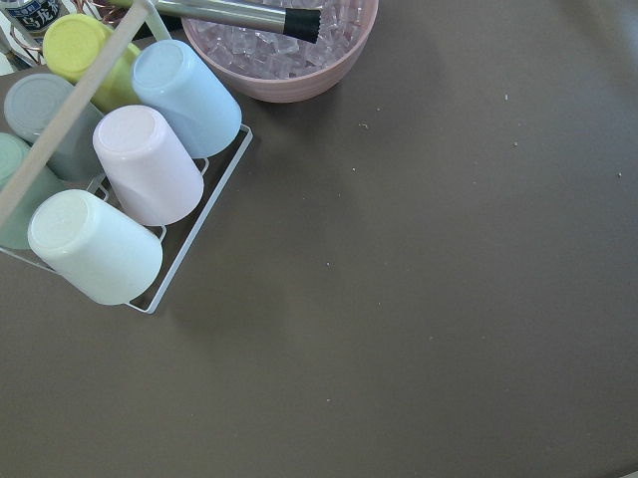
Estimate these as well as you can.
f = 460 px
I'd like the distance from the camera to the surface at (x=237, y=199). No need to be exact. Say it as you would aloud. five hundred ten millimetres
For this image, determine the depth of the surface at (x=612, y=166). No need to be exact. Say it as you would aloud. five hundred two millimetres
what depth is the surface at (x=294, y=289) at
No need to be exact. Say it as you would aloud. four hundred seventy-nine millimetres
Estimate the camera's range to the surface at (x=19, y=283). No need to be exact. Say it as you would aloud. four hundred ninety-three millimetres
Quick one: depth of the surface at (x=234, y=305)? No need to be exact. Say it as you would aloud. four hundred seventy-seven millimetres
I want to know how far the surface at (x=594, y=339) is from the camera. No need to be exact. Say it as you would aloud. four hundred fifty-four millimetres
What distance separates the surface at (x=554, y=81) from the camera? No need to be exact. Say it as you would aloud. five hundred thirty-four millimetres
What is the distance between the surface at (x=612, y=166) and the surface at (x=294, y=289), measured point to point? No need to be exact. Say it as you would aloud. three hundred sixty-nine millimetres
